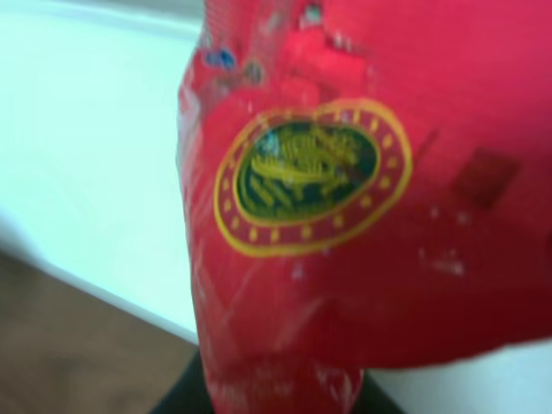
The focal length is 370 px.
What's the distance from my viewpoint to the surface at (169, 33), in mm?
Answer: 280mm
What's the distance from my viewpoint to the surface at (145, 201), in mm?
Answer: 386mm
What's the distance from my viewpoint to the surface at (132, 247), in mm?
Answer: 435mm
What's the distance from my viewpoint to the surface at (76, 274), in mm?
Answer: 519mm
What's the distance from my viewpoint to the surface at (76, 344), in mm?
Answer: 451mm
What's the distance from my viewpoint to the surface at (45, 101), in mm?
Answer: 370mm
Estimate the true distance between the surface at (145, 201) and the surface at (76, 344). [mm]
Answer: 216mm
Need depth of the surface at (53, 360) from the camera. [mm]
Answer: 430mm
